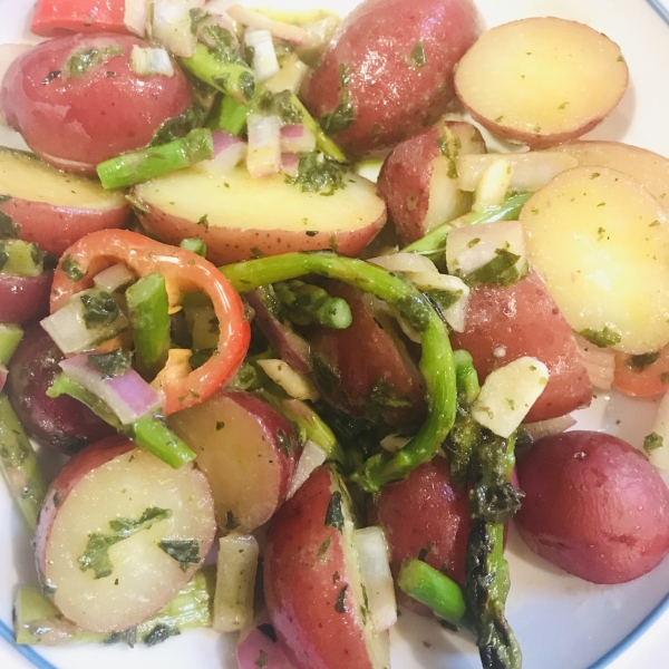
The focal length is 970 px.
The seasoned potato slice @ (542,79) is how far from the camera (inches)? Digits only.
9.5

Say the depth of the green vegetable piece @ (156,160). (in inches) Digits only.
8.9

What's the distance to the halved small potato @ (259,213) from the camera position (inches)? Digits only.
8.9

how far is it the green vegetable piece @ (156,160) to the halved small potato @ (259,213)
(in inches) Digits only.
1.1

